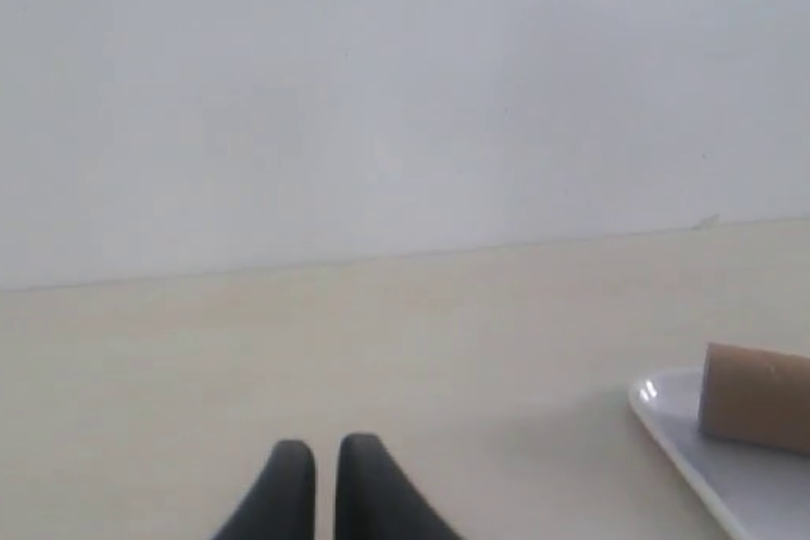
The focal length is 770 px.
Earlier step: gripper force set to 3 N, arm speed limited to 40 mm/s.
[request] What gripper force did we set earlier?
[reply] 3 N
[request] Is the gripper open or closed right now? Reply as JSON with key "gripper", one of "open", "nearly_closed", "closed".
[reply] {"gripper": "nearly_closed"}
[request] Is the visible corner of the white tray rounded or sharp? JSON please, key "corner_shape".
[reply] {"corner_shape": "rounded"}
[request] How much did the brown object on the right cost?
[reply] Can't tell from the photo.
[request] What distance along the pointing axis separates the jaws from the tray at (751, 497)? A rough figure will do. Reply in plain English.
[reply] Approx. 23 centimeters.
